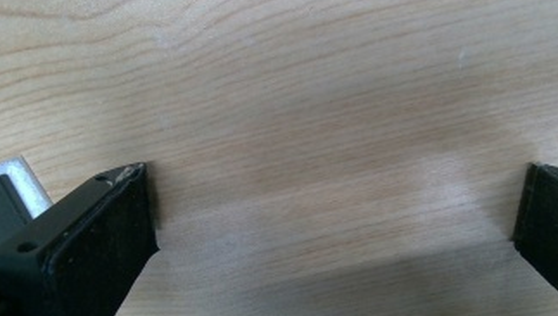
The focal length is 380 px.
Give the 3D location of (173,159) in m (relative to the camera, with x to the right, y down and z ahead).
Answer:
(-0.026, 0.001, 0.094)

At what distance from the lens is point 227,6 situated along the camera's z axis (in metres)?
0.08

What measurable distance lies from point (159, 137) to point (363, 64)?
5.1cm

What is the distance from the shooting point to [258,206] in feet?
0.32

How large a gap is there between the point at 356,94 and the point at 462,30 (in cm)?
2.5

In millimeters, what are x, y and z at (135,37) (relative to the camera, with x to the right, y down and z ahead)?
(-31, -27, 85)

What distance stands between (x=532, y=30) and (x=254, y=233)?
8.0cm

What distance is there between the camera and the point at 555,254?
0.07 m

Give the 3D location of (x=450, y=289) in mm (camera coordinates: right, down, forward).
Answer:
(48, 37, 102)

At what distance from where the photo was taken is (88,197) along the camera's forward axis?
71 millimetres

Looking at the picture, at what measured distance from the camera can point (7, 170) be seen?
0.10 metres

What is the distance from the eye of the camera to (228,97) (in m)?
0.09

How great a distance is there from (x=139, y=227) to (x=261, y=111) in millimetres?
37

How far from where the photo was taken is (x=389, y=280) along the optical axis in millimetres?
102

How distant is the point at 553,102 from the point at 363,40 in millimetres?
45

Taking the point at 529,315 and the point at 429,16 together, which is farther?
the point at 529,315

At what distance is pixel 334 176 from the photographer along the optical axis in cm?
9.2

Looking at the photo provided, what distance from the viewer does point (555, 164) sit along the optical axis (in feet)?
0.28

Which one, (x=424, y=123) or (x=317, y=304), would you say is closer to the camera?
(x=424, y=123)
